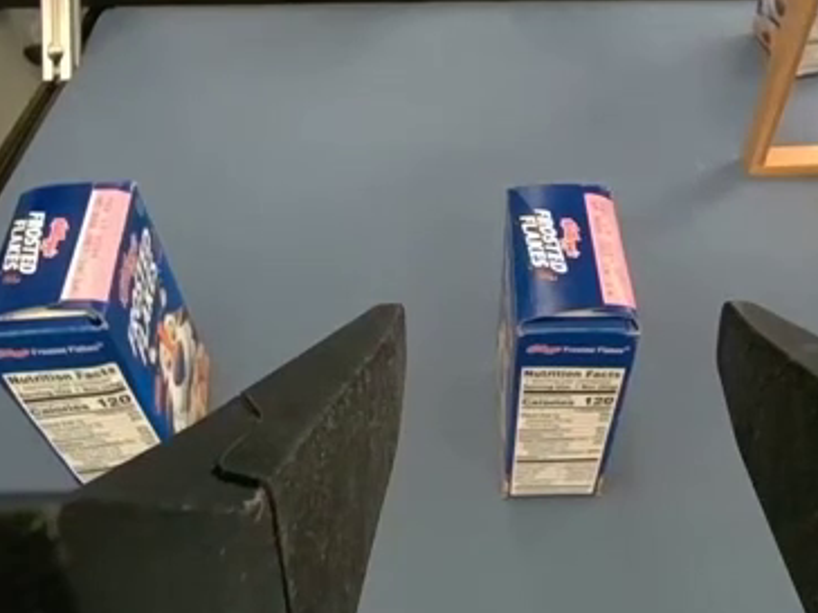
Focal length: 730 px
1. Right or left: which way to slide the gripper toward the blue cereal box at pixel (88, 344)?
Left, I think.
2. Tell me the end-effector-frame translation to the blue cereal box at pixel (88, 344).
You'd move 5.9 inches left, 2.7 inches down and 4.5 inches forward.
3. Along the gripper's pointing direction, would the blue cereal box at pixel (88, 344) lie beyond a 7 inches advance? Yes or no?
no
